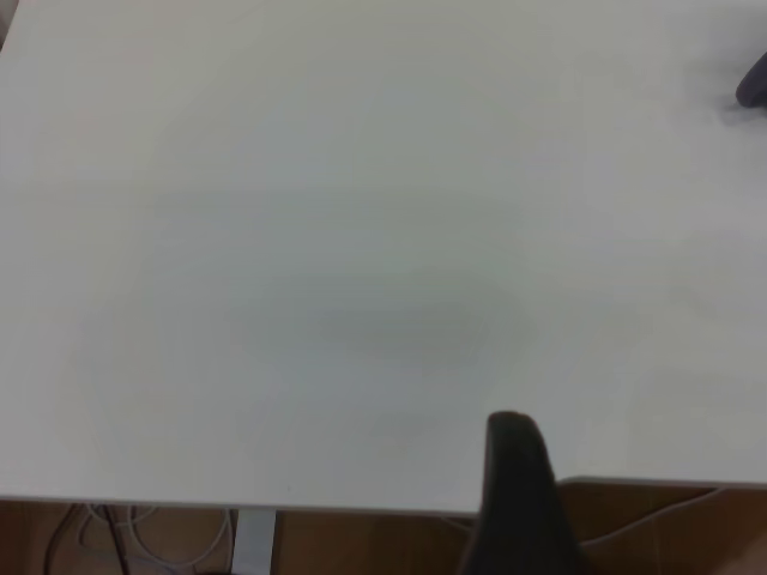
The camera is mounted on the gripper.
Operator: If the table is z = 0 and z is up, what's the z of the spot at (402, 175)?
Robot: about 0 mm
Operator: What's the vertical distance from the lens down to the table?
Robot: about 470 mm
